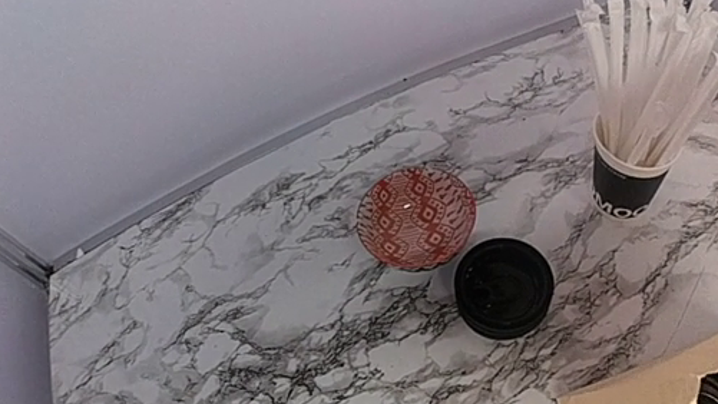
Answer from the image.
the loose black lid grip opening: 9.0 centimetres
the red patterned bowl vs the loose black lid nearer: the loose black lid
